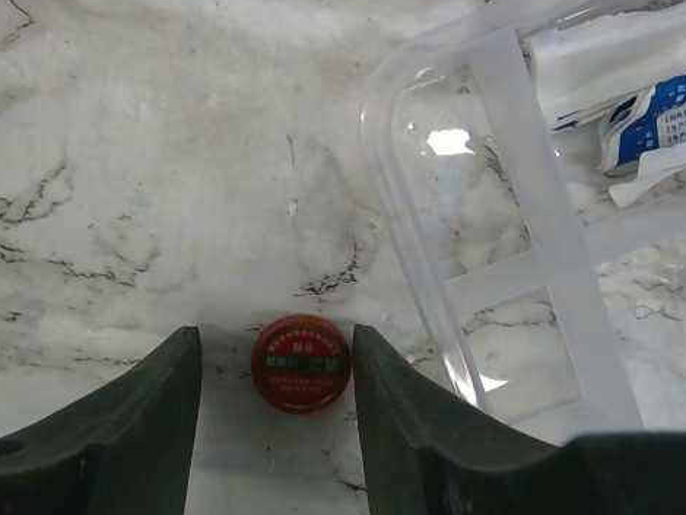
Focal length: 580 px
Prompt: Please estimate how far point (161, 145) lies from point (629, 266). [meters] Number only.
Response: 0.127

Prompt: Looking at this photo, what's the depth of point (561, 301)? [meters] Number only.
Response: 0.157

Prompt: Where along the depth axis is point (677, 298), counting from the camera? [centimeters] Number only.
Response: 15.9

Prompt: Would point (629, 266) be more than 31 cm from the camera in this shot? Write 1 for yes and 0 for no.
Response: 0

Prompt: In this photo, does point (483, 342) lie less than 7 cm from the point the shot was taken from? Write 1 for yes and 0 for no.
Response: 0

